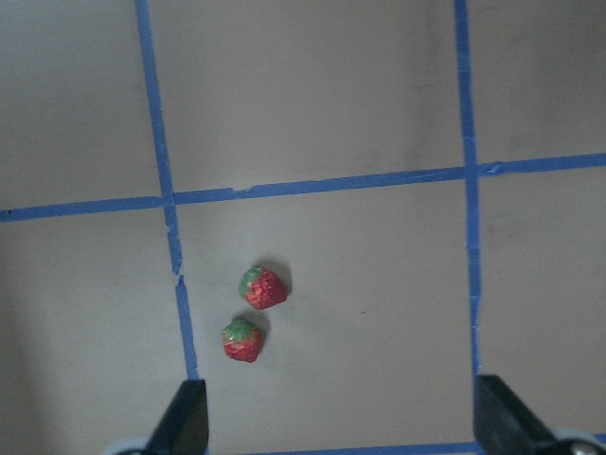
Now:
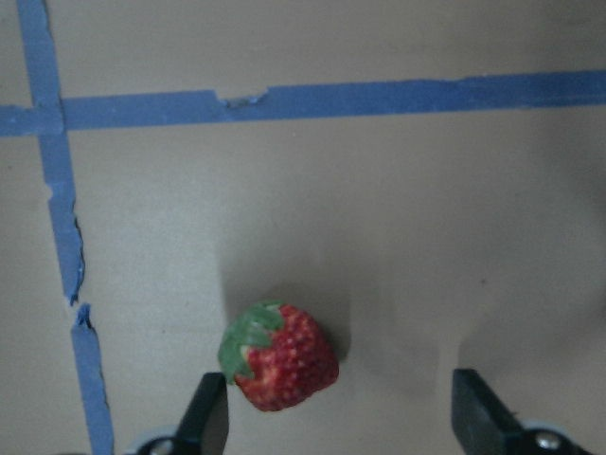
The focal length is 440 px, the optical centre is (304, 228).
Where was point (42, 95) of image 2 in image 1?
[165, 192]
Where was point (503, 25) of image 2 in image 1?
[337, 160]
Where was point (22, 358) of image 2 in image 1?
[153, 300]
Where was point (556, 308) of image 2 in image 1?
[372, 265]
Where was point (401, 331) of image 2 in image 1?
[311, 278]
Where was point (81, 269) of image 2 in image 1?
[180, 260]
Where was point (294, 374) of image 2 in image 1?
[267, 291]
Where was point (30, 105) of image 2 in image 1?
[160, 196]
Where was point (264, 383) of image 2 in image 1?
[256, 295]
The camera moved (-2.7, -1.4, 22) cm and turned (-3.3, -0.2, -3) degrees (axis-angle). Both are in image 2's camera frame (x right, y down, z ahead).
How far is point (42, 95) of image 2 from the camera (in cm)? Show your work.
Match in image 1: (165, 192)
Lens distortion: small
With the camera's turn undone = (165, 192) rotated by (3.3, 0.2, 3) degrees = (168, 159)
Parallax in x = 168 - 42 = 126 px
Pixels from centre = 168 - 304 = -136 px
Depth = (focal length × move right - pixels from centre × move ahead) / parallax = (440 × (-2.7) - (-136) × 22) / 126 = (-1188 - (-2992)) / 126 = 1804 / 126 = 14.3 cm
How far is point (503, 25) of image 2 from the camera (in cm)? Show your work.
Match in image 1: (337, 160)
Lens distortion: small
With the camera's turn undone = (337, 160) rotated by (3.3, 0.2, 3) degrees = (343, 136)
Parallax in x = 343 - 503 = -160 px
Pixels from centre = 343 - 304 = 39 px
Depth = (focal length × move right - pixels from centre × move ahead) / parallax = (440 × (-2.7) - 39 × 22) / (-160) = (-1188 - 858) / (-160) = -2046 / (-160) = 12.8 cm
